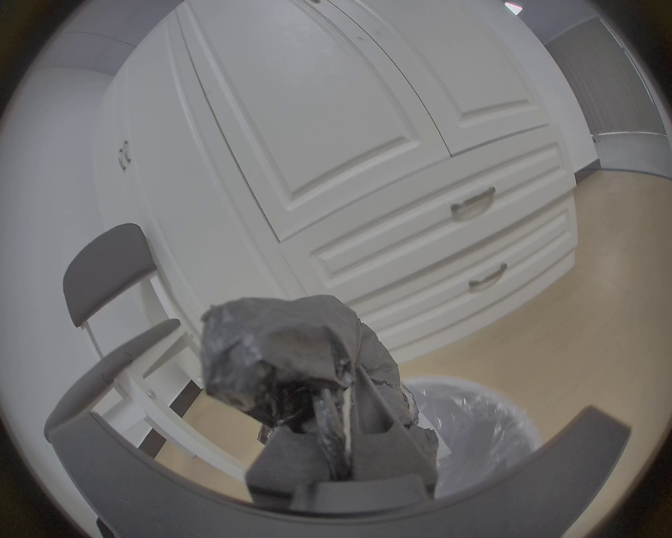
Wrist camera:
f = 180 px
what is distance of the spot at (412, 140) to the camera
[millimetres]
About 289 millimeters
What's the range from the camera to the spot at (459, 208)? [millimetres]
About 300 millimeters
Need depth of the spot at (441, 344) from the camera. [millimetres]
About 435 millimeters
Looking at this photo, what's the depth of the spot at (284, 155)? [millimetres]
About 322 millimeters
